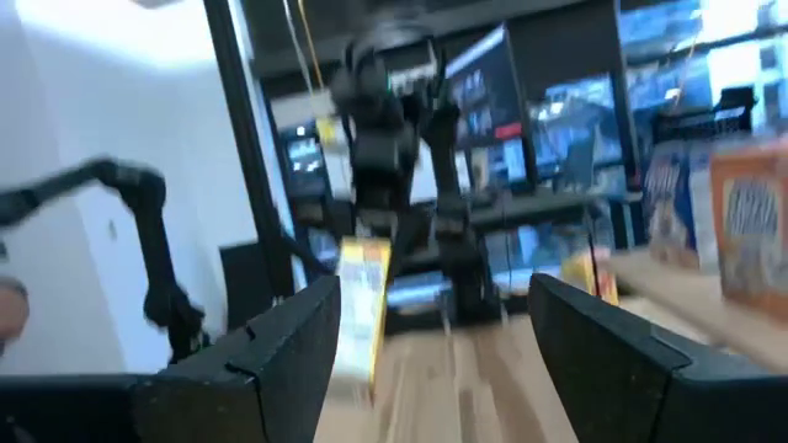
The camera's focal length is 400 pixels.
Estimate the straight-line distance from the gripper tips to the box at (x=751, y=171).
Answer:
0.290 meters
